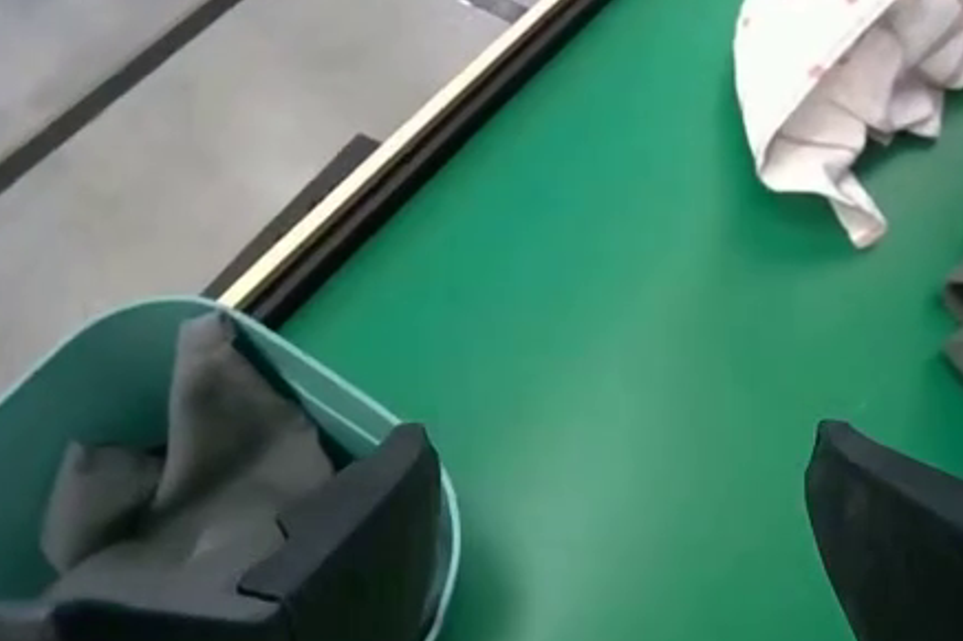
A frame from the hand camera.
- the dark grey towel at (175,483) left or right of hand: left
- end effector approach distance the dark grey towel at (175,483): 18.4 cm
